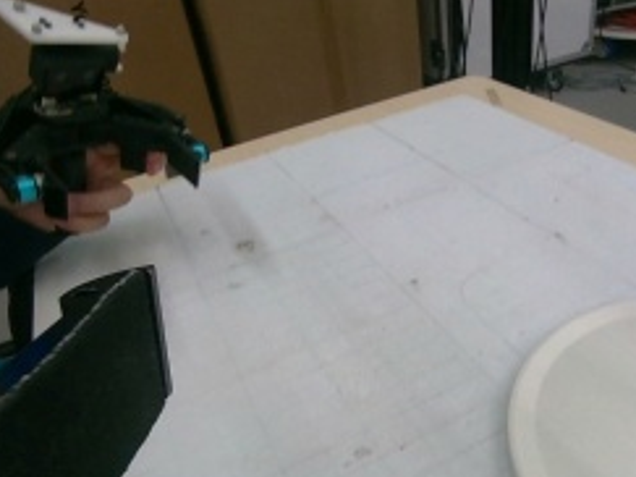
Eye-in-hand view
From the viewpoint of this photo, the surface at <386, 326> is 36.7 centimeters away.
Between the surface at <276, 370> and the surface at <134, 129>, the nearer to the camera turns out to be the surface at <276, 370>.
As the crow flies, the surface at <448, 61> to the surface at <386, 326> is 180.8 centimeters.
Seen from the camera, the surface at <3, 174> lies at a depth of 35.4 centimeters.
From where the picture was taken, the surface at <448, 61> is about 199.0 centimeters away.
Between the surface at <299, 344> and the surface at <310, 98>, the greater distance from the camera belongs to the surface at <310, 98>.
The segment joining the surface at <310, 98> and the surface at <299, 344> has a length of 174.2 centimeters.
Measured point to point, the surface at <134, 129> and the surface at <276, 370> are 20.4 centimeters apart.
